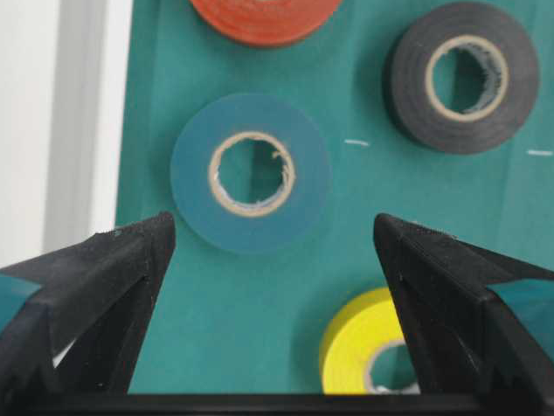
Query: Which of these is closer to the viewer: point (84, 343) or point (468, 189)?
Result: point (84, 343)
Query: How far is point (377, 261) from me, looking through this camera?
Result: approximately 27.6 centimeters
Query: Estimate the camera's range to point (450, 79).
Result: approximately 26.7 centimeters
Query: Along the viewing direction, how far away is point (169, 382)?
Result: approximately 27.9 centimeters
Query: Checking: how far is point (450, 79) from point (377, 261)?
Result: approximately 9.5 centimeters
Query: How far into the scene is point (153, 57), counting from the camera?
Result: approximately 25.8 centimeters
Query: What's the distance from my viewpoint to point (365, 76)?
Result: approximately 26.5 centimeters
